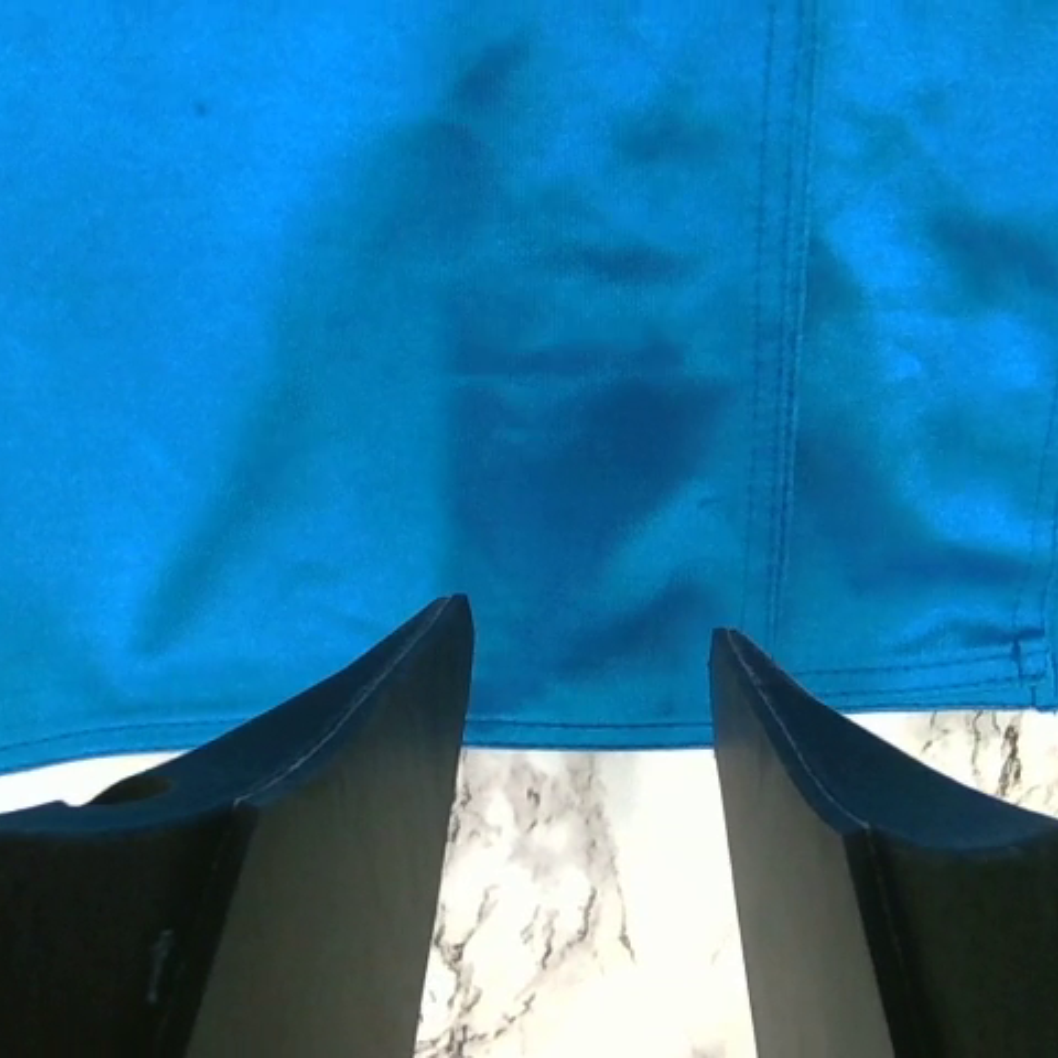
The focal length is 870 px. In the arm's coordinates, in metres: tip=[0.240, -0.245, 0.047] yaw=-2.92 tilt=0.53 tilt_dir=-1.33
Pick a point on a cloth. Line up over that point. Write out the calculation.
Cloth: at (640, 325)
Where the gripper would land: (589, 580)
Offset right in the picture ≈ 0.009 m
Offset up in the picture ≈ 0.051 m
Picture right, in the arm's axes = (cos(yaw), sin(yaw)) = (cos(-2.92), sin(-2.92)) = (-0.976, -0.220)
Picture up, in the arm's axes = (-sin(yaw), cos(yaw)) = (0.220, -0.976)
Move = offset right · picture right + offset up · picture up = 0.009 · (-0.976, -0.220) + 0.051 · (0.220, -0.976) = (0.002, -0.052) m
Target = tip + move = (0.240, -0.245) + (0.002, -0.052) = (0.242, -0.297) m
Length of the move = √(0.002² + (-0.052)²) = 0.052 m
Lined up before the move (within 0.02 m)? 0.052 ≥ 0.02, so no
